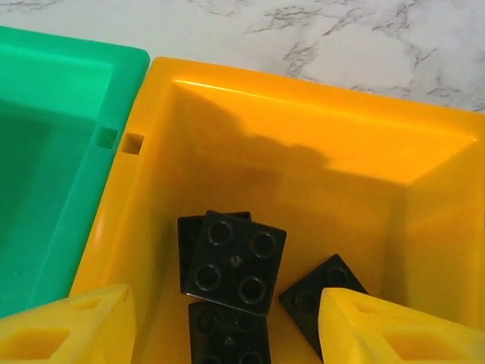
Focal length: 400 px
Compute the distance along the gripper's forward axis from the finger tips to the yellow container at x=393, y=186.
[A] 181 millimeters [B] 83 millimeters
[B]
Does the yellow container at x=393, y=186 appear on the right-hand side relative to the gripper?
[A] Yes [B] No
[A]
